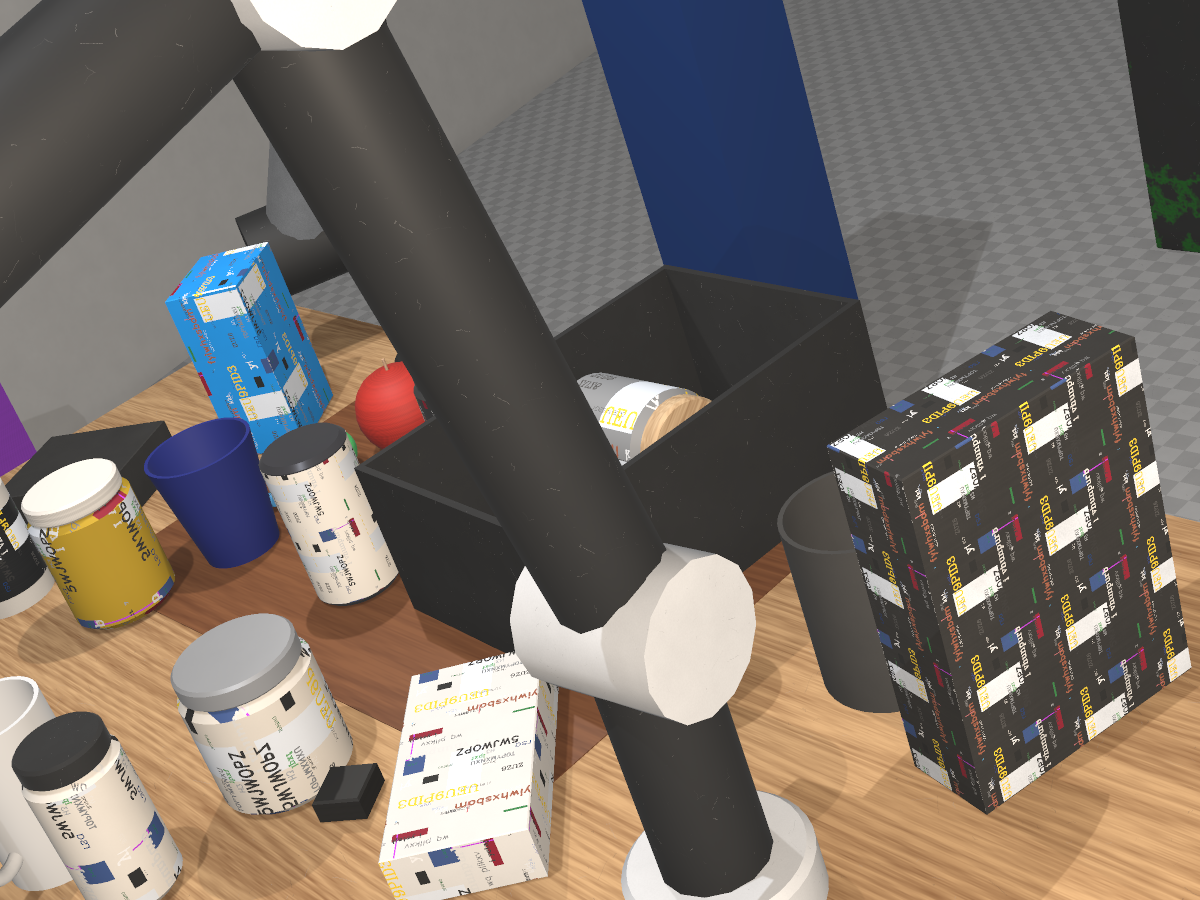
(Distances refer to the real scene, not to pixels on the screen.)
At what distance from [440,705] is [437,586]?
138 mm

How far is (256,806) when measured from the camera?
1075 millimetres

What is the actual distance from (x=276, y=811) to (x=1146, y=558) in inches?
21.16

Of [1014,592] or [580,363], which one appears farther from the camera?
[580,363]

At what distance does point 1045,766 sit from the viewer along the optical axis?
0.912 metres

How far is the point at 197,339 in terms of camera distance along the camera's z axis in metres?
1.490

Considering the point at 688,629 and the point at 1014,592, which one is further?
the point at 1014,592

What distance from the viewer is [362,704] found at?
1.158 m

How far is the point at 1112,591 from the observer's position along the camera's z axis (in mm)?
898

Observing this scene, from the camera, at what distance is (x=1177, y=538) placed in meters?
1.051

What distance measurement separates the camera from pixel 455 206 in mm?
665

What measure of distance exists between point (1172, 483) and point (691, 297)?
1519 millimetres

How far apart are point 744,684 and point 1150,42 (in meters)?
2.309

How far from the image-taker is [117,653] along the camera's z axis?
4.317 ft

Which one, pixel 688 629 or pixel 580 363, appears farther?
pixel 580 363

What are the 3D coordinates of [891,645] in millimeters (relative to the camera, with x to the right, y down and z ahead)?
(150, 100, 898)

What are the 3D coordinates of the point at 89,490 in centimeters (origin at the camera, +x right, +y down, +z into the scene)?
(-38.2, 3.0, 130.6)

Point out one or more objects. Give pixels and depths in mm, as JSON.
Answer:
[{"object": "block", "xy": [348, 792], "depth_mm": 1051}]
